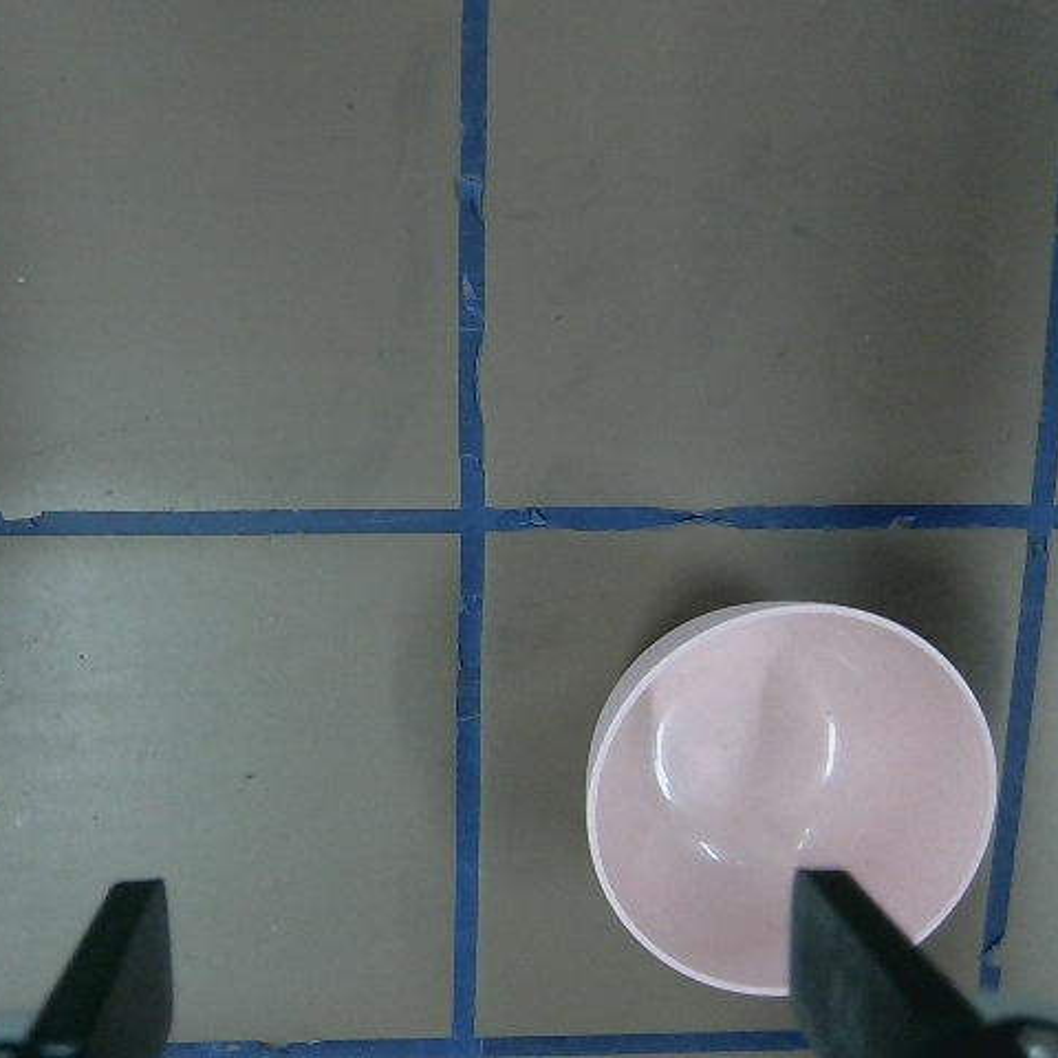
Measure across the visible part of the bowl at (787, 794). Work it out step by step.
Actual size ≈ 15.0 cm
Opposite edges: (594, 865), (981, 710)
Apparent size = √((981 − 594)² + (865 − 710)²) = 417 px
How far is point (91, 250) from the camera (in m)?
0.393
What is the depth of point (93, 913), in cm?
44.0
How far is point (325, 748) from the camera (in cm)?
42.8
